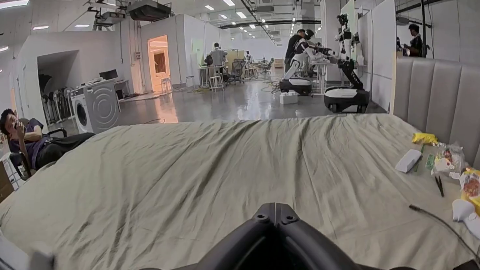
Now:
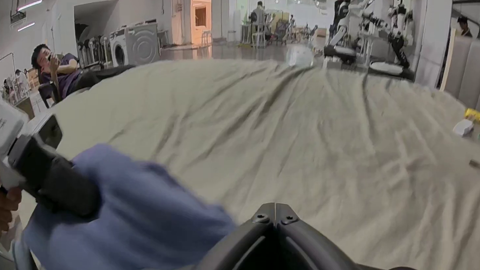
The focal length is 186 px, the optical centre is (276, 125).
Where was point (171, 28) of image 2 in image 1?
[131, 78]
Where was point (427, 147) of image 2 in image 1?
[357, 205]
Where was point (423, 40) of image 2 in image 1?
[373, 56]
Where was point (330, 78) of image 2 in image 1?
[270, 134]
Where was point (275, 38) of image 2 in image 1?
[233, 78]
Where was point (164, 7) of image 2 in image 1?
[123, 56]
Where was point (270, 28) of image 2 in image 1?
[227, 69]
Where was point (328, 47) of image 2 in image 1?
[283, 81]
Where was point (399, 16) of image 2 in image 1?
[346, 41]
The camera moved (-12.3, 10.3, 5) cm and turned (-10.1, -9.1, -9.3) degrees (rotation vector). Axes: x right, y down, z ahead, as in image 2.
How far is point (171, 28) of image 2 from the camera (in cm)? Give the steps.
Match in image 1: (131, 78)
Lens distortion: too large to triangulate
Depth ~ 585.2 cm
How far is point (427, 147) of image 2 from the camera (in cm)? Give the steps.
Match in image 1: (357, 205)
Lens distortion: too large to triangulate
Depth ~ 33.7 cm
